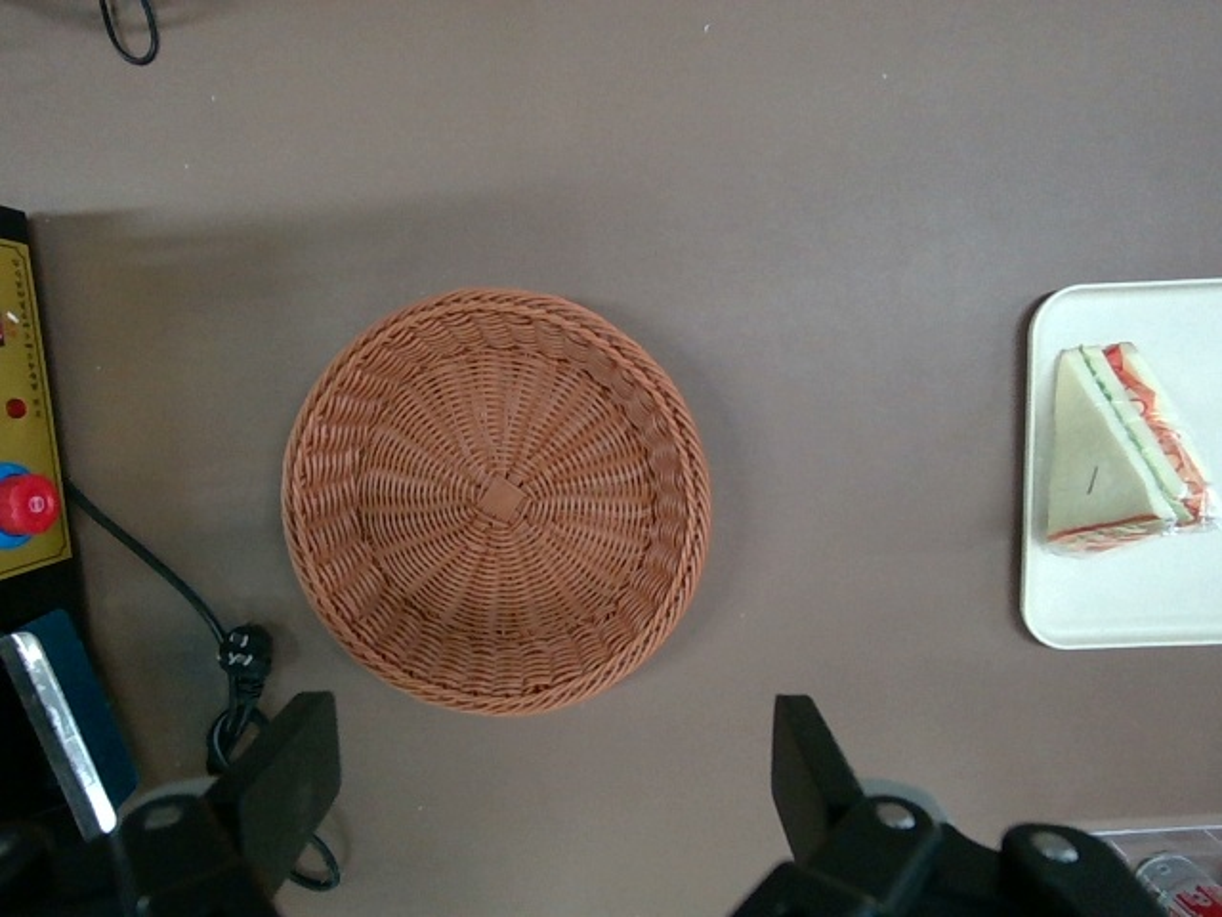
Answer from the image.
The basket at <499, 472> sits 53.7 cm from the camera.
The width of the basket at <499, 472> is 29.0 cm.
